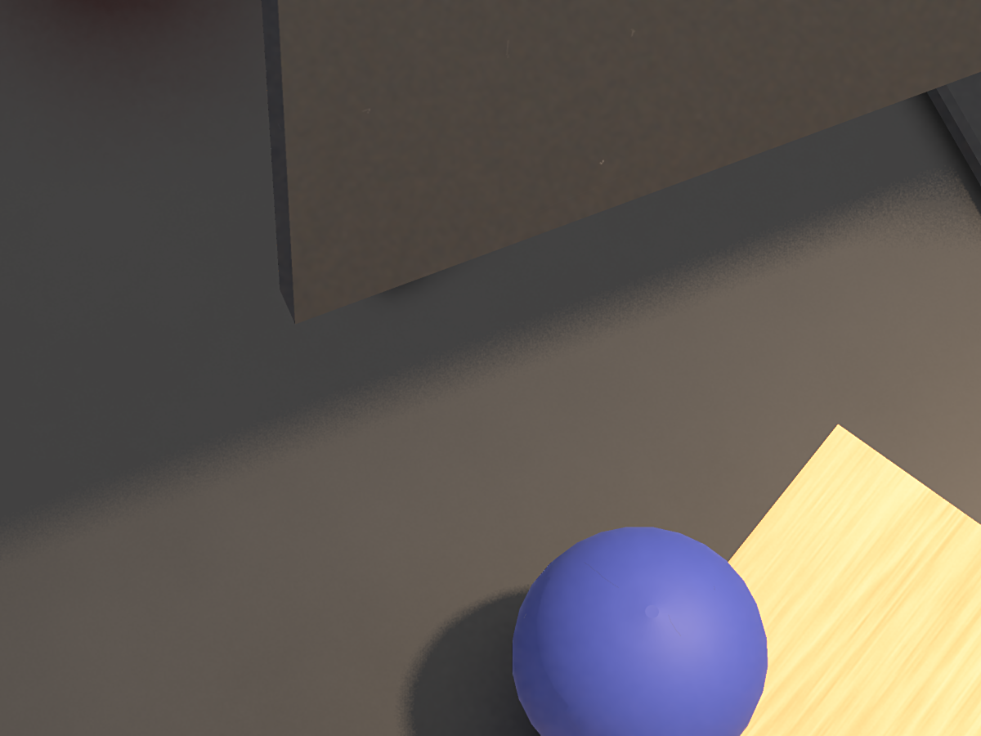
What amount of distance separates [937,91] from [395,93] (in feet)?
0.871

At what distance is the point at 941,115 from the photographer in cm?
68.4

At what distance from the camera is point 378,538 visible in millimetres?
631

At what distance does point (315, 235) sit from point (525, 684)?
0.139 meters

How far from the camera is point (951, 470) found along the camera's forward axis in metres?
0.645

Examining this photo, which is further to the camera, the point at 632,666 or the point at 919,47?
the point at 632,666

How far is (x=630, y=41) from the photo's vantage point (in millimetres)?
470

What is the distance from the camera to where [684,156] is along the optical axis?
521 mm

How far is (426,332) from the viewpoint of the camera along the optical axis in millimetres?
654

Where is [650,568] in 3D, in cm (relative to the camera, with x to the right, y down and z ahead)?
(3.4, 4.3, 57.2)

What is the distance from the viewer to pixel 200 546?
628 mm

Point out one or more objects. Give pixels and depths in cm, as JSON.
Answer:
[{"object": "ball", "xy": [639, 640], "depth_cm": 56.4}]

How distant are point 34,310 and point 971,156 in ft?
0.781

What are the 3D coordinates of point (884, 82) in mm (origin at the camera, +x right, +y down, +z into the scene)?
(78, -57, 529)

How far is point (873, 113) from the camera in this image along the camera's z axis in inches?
27.02

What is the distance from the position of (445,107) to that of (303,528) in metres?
0.192

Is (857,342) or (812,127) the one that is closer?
(812,127)
